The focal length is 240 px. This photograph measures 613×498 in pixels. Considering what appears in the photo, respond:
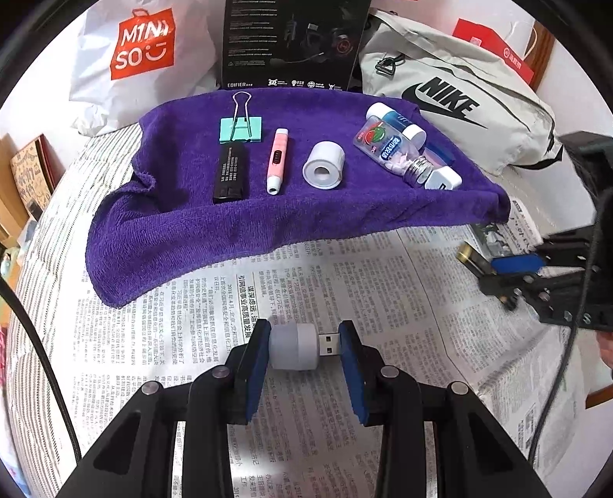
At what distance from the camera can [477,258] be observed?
16.4cm

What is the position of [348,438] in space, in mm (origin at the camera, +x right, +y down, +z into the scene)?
(21, 92, 88)

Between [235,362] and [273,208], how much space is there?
3.17 inches

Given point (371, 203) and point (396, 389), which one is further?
point (371, 203)

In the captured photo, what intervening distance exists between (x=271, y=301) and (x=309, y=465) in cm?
9.3

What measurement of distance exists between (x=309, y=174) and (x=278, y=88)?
0.156 metres

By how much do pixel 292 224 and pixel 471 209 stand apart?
17.1 centimetres

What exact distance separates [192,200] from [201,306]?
0.277 ft

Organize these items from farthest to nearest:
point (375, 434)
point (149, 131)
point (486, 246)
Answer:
point (486, 246)
point (149, 131)
point (375, 434)

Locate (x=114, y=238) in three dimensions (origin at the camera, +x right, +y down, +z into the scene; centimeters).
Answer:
(-10.4, -0.8, 9.8)

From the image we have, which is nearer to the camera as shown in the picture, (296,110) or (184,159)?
(184,159)

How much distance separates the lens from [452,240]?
187 millimetres

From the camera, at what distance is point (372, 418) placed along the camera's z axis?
60mm

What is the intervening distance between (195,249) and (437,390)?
137mm

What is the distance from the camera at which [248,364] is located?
0.260ft

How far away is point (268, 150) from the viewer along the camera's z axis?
210mm

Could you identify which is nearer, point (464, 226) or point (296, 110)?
point (464, 226)

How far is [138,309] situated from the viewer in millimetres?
114

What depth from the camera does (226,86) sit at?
0.298 meters

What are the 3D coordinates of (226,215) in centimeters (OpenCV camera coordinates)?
(-4.2, -1.8, 12.0)

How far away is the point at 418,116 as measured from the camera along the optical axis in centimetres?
27.1

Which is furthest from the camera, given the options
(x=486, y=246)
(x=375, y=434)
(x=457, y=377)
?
(x=486, y=246)

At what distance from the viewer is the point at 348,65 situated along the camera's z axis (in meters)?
0.303
